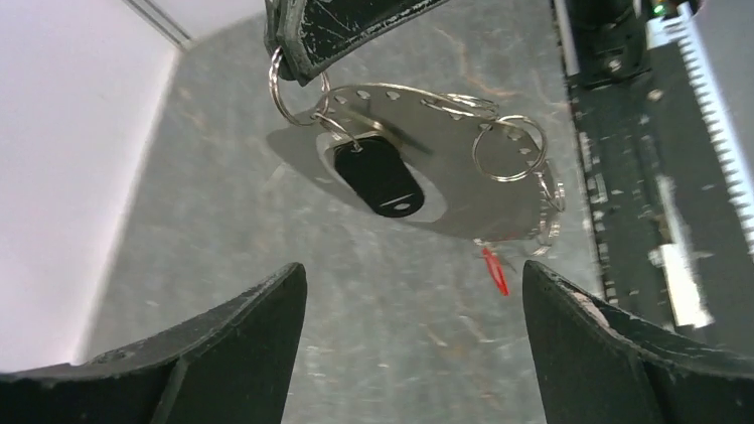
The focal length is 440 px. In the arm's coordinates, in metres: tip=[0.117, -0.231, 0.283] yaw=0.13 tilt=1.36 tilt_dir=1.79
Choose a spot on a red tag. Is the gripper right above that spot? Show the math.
Red tag: pixel (494, 268)
Where the gripper would land: (543, 367)
Error right in the picture: about -0.035 m
Error up in the picture: about 0.094 m
Picture right, in the arm's axes = (cos(yaw), sin(yaw)) = (cos(0.13), sin(0.13)) = (0.992, 0.130)
Picture up, in the arm's axes = (-sin(yaw), cos(yaw)) = (-0.130, 0.992)
Move = error right * picture right + error up * picture up = -0.035 * (0.992, 0.130) + 0.094 * (-0.130, 0.992) = (-0.047, 0.089) m
Goal = tip + move = (0.117, -0.231) + (-0.047, 0.089) = (0.070, -0.142) m
Length of the move = sqrt((-0.047)^2 + 0.089^2) = 0.101 m
Lined up (within 0.02 m)? 0.101 >= 0.02, so no
